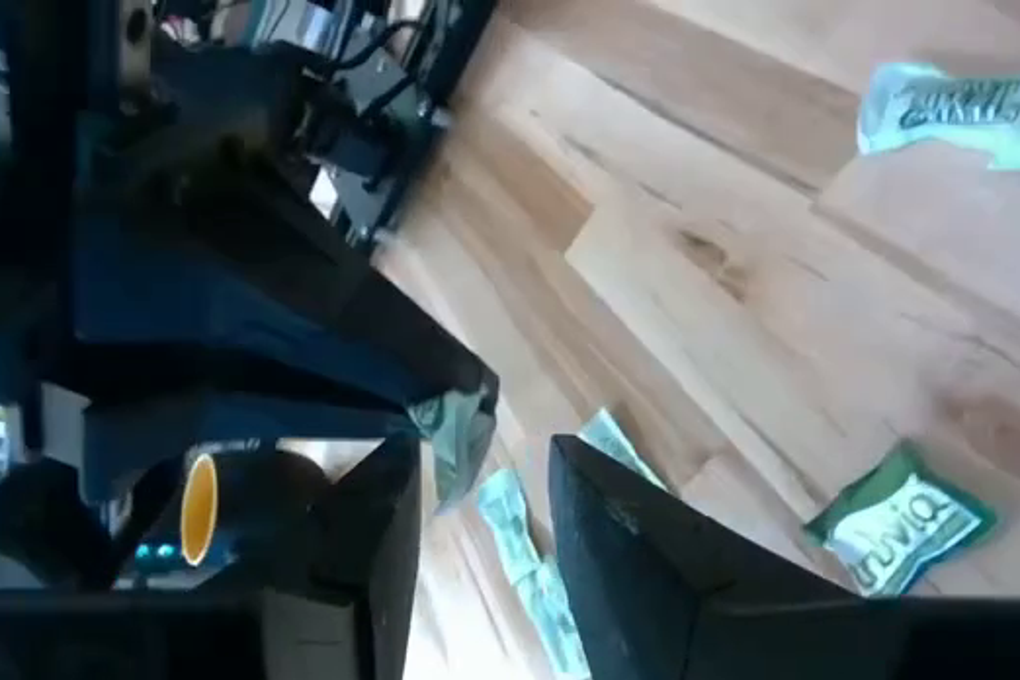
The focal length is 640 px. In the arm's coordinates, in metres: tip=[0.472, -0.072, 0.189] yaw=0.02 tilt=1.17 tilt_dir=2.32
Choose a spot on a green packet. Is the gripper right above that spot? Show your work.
Green packet: at (903, 518)
Where the gripper would land: (940, 534)
Gap right in the picture ≈ -0.008 m
Gap up in the picture ≈ 0.005 m
Picture right, in the arm's axes = (cos(yaw), sin(yaw)) = (cos(0.02), sin(0.02)) = (1.000, 0.020)
Picture up, in the arm's axes = (-sin(yaw), cos(yaw)) = (-0.020, 1.000)
Move = gap right · picture right + gap up · picture up = -0.008 · (1.000, 0.020) + 0.005 · (-0.020, 1.000) = (-0.008, 0.005) m
Target = tip + move = (0.472, -0.072) + (-0.008, 0.005) = (0.464, -0.067) m
Distance to move = √((-0.008)² + 0.005²) = 0.009 m
Lined up (within 0.02 m)? 0.009 < 0.02, so yes
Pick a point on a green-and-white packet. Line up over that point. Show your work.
Green-and-white packet: at (989, 114)
Where the gripper would land: (940, 534)
Gap right in the picture ≈ 0.050 m
Gap up in the picture ≈ 0.123 m
Picture right, in the arm's axes = (cos(yaw), sin(yaw)) = (cos(0.02), sin(0.02)) = (1.000, 0.020)
Picture up, in the arm's axes = (-sin(yaw), cos(yaw)) = (-0.020, 1.000)
Move = gap right · picture right + gap up · picture up = 0.050 · (1.000, 0.020) + 0.123 · (-0.020, 1.000) = (0.048, 0.124) m
Target = tip + move = (0.472, -0.072) + (0.048, 0.124) = (0.520, 0.052) m
Distance to move = √(0.048² + 0.124²) = 0.133 m
Lined up already (within 0.02 m)? 0.133 ≥ 0.02, so no
